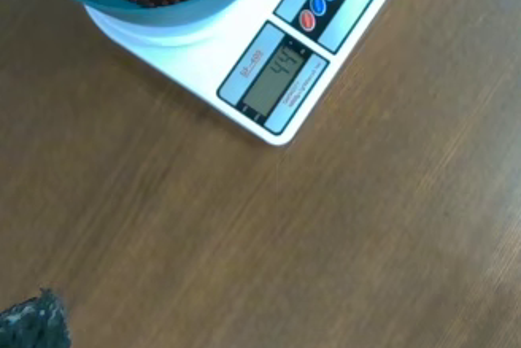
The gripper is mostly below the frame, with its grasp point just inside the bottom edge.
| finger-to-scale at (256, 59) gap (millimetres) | 301 |
